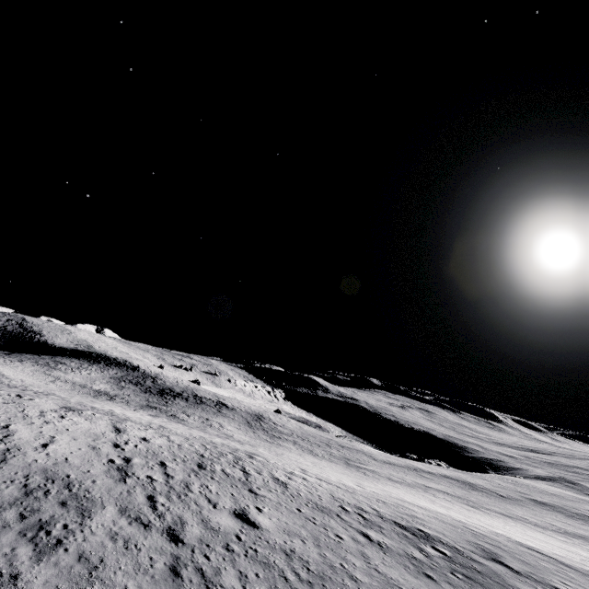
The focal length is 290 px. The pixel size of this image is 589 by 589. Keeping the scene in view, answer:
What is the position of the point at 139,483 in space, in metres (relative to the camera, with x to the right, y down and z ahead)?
(-6.45, 7.86, 12.24)

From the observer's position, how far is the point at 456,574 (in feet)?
37.9

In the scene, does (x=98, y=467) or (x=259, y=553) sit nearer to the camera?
(x=259, y=553)

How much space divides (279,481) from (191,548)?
9.00m

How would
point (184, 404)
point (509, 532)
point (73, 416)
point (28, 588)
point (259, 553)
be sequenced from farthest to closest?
1. point (184, 404)
2. point (509, 532)
3. point (73, 416)
4. point (259, 553)
5. point (28, 588)

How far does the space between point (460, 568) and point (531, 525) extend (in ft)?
87.6

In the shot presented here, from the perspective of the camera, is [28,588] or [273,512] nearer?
[28,588]

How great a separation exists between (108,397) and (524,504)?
65.3 meters

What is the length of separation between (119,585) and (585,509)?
67.8 metres

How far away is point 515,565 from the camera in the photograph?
45.9 feet

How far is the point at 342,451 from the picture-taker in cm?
4972

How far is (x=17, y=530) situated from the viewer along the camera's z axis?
319 inches

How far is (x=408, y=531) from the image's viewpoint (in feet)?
48.3

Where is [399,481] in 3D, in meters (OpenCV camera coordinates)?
(12.85, 22.83, 35.91)

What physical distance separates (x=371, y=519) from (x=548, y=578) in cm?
801

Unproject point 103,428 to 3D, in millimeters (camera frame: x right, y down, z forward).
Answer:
(-11804, 8277, 18203)

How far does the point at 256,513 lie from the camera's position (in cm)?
1231

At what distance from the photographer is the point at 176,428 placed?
28656 millimetres

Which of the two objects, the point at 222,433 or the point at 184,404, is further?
the point at 184,404

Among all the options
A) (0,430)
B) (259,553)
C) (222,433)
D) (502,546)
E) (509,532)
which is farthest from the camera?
(222,433)

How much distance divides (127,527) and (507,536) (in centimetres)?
2443

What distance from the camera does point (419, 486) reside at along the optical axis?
3606cm

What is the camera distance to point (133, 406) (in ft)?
153
